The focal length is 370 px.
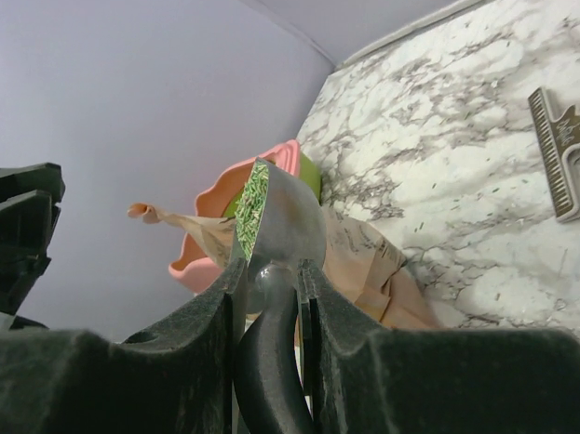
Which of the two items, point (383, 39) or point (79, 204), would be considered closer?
point (383, 39)

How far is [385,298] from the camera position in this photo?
355 mm

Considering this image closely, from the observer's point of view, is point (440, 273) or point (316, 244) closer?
point (316, 244)

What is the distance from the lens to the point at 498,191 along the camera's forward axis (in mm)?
354

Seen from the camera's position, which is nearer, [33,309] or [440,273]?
[440,273]

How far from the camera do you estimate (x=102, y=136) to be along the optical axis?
84.5 cm

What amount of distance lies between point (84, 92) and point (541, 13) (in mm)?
852

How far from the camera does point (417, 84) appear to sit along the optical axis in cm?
56.9

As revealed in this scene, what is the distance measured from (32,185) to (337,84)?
0.701 m

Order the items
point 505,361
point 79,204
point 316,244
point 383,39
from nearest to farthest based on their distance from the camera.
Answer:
1. point 505,361
2. point 316,244
3. point 383,39
4. point 79,204

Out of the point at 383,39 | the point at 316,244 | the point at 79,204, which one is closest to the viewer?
the point at 316,244

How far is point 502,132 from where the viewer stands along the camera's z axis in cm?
38.3

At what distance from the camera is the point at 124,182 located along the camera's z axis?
877mm

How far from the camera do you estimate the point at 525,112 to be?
36.8 cm

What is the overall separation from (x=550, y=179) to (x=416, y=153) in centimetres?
20.0

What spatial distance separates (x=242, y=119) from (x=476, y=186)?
0.686 metres

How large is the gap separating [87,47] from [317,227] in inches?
34.03

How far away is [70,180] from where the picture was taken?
83.9 cm

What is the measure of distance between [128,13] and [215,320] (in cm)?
95.0

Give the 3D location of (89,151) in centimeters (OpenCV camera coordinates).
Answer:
(-46.2, -15.3, 84.1)

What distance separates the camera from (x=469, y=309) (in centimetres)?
32.5

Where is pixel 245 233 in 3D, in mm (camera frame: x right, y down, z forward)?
(-21, 8, 173)

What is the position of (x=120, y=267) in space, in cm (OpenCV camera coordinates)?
(-42.1, 12.5, 90.7)
